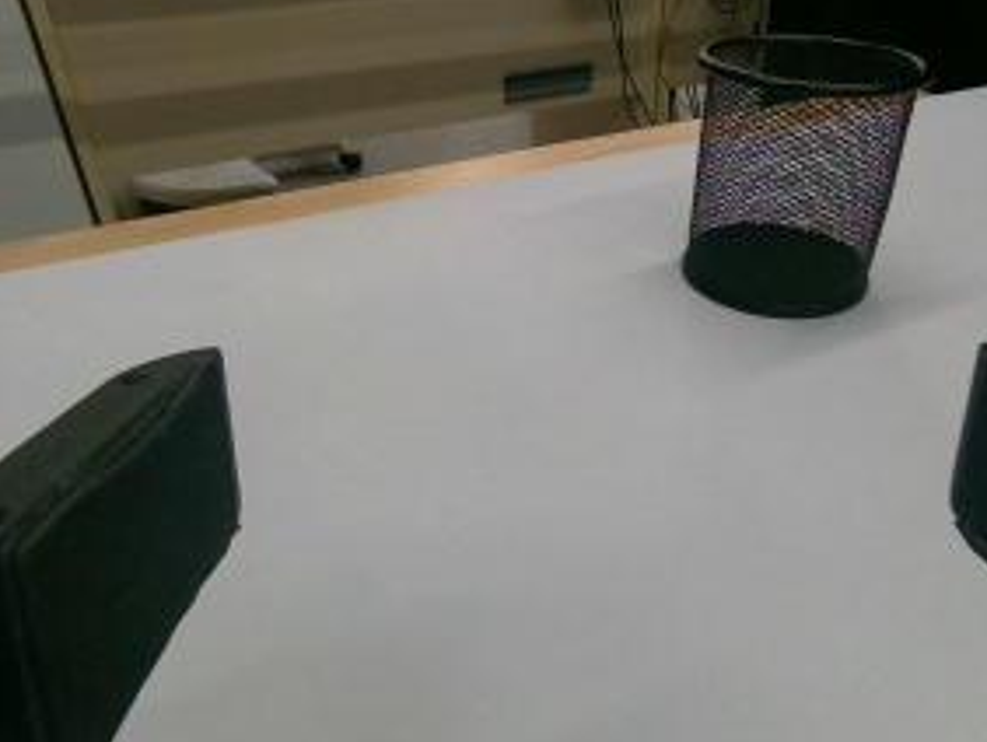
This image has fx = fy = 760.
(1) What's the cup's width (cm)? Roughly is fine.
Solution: ~8 cm
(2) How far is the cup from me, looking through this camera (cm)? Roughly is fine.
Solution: ~27 cm
